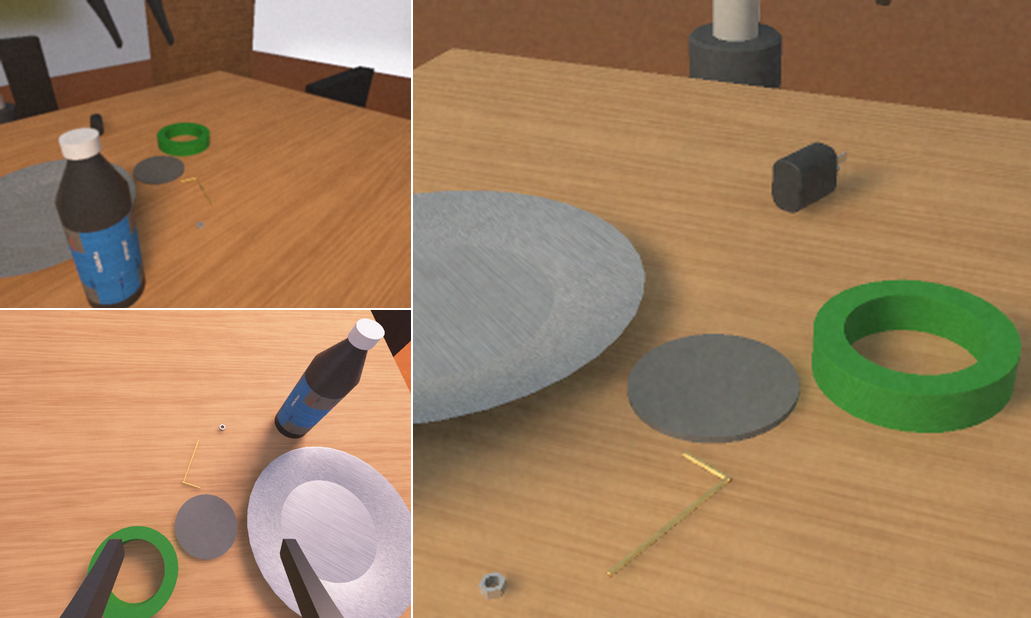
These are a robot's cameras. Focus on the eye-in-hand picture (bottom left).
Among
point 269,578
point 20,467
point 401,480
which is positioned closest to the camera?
point 269,578

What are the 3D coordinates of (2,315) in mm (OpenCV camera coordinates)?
(-396, -289, 433)

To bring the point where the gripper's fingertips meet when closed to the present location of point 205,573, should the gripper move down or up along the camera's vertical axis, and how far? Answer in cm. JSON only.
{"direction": "down", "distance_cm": 10.5}

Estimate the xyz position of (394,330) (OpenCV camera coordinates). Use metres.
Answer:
(0.867, -0.611, 1.015)

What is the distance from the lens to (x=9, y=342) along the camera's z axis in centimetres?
41.1

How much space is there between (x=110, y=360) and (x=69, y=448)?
18.7 centimetres

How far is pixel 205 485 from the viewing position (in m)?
0.343

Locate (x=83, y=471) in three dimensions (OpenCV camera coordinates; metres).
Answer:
(-0.185, 0.011, 0.335)

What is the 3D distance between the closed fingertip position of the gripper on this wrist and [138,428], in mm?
293

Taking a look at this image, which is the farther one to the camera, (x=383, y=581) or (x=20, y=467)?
(x=20, y=467)

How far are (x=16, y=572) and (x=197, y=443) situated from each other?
29.7 centimetres

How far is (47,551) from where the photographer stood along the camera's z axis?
292 mm

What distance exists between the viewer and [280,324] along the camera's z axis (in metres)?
0.493

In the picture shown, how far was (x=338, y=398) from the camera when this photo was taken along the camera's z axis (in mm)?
286

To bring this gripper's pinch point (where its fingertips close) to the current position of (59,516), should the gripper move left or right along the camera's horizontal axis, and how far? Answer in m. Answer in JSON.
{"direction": "left", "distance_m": 0.203}

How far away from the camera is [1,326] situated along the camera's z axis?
423mm

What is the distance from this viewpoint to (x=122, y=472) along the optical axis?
0.339 metres

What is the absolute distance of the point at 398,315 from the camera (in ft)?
3.101

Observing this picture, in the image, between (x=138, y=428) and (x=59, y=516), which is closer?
(x=59, y=516)

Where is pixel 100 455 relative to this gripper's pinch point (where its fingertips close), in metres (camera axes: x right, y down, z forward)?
(-0.163, -0.057, 0.230)

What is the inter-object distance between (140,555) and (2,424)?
0.304 meters

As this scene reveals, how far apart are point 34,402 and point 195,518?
33.1 cm

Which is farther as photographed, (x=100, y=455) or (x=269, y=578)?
(x=100, y=455)

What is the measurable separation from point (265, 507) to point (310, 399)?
16.4cm

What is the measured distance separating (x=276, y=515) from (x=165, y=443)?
0.206 meters

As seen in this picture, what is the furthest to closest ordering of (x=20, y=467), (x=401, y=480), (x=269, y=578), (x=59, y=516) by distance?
(x=401, y=480) > (x=20, y=467) > (x=59, y=516) > (x=269, y=578)

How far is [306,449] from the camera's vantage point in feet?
1.189
